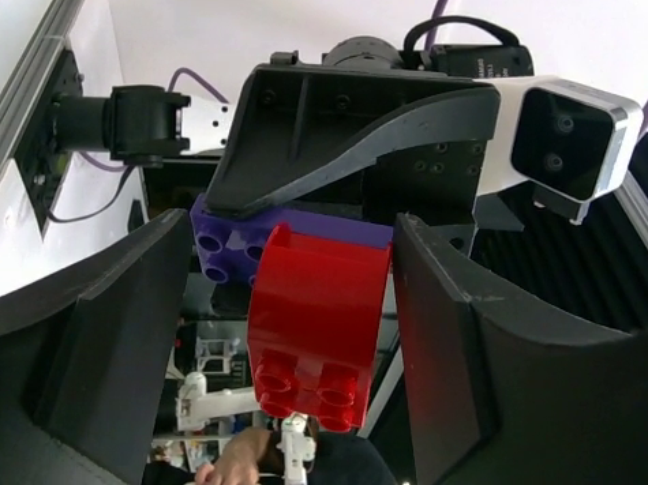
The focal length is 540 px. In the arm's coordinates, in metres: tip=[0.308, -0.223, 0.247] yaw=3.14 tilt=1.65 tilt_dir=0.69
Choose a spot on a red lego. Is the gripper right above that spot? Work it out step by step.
Red lego: at (319, 288)
Going straight down, the gripper lands at: (283, 224)
Gap right in the picture ≈ 0.021 m
Gap up in the picture ≈ 0.010 m (as if seen from straight overhead; perspective puts the point's pixel below the landing spot)
Picture right, in the arm's axes = (cos(yaw), sin(yaw)) = (cos(3.14), sin(3.14)) = (-1.000, 0.002)
Picture up, in the arm's axes = (-sin(yaw), cos(yaw)) = (-0.002, -1.000)
Move = gap right × picture right + gap up × picture up = 0.021 × (-1.000, 0.002) + 0.010 × (-0.002, -1.000) = (-0.021, -0.010) m
New position = tip + move = (0.308, -0.223) + (-0.021, -0.010) = (0.287, -0.233) m
Distance to move = √((-0.021)² + (-0.010)²) = 0.023 m
Lined up (within 0.02 m)? 0.023 ≥ 0.02, so no
